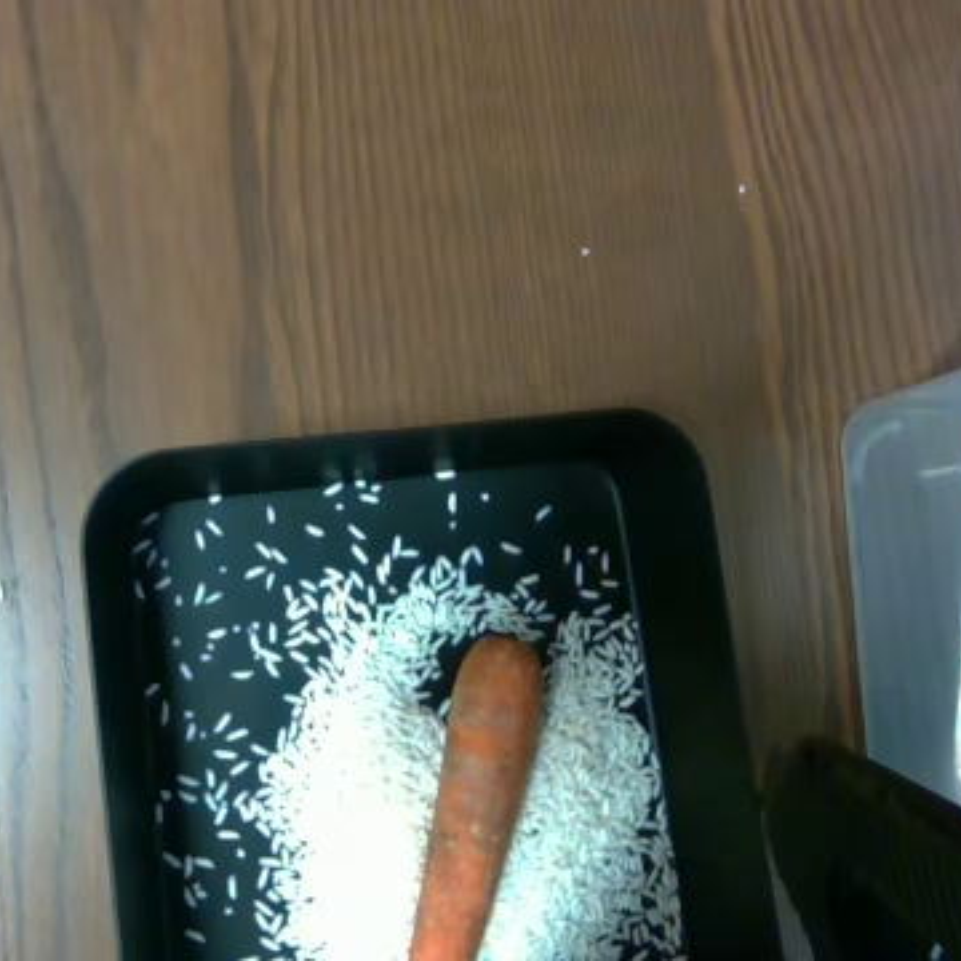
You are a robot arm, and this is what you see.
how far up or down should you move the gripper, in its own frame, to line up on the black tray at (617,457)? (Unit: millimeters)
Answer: 50 mm down.
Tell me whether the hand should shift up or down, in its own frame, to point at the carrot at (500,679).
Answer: Down.
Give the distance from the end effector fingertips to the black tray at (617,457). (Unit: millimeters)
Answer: approx 222 mm
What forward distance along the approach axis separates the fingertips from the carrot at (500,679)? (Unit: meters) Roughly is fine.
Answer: Approx. 0.14 m.
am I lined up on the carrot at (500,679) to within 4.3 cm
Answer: no
